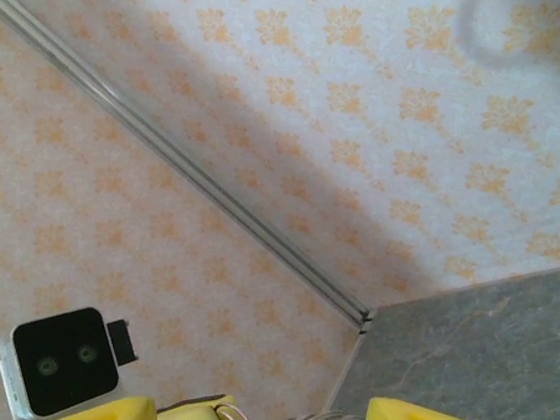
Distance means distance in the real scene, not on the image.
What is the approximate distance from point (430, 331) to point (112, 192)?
1.858 ft

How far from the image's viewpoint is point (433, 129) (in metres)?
0.587

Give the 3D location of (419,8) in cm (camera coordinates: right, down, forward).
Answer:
(13.7, -19.8, 49.1)

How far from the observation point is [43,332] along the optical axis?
202 millimetres

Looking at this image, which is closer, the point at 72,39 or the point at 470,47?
the point at 470,47

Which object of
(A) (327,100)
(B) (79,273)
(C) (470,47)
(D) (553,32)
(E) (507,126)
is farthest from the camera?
(B) (79,273)

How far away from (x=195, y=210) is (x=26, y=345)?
2.278 ft

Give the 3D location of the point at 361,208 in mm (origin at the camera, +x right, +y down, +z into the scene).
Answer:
(125, -1, 760)

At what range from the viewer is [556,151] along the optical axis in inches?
20.69

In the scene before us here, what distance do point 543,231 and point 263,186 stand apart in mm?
434

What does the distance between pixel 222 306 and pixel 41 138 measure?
0.418m

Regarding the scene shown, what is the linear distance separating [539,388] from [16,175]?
2.556 feet

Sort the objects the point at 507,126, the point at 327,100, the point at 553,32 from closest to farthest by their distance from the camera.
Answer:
the point at 553,32
the point at 507,126
the point at 327,100

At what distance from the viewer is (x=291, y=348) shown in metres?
0.898

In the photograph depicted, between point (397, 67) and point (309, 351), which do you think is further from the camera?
point (309, 351)

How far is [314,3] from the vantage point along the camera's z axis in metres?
0.545

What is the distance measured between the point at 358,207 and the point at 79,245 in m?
0.451

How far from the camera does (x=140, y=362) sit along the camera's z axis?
76.2 cm

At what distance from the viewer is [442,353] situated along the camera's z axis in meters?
0.681

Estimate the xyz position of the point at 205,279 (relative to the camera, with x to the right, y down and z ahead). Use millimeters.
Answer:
(-135, 125, 857)

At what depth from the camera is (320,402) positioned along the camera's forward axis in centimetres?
89.3

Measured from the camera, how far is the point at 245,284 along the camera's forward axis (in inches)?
35.11
